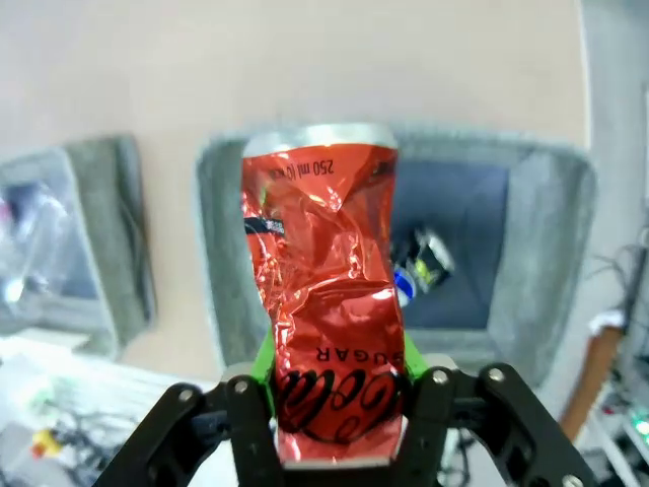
what is distance of the dark can at (424, 262) to the camera
Answer: 11.5 inches
Along the optical axis, what's the offset from pixel (361, 282) to pixel (30, 369)?
Answer: 18.5 inches
closer one? pixel (596, 319) / the crushed red can at (322, 294)
Answer: The crushed red can at (322, 294)
Where along the depth axis is pixel (95, 255), counting from the camera?
Answer: 10.7 inches
From the camera's point of view, how much farther is pixel (472, 229) than pixel (348, 272)?
Answer: 7.6 inches
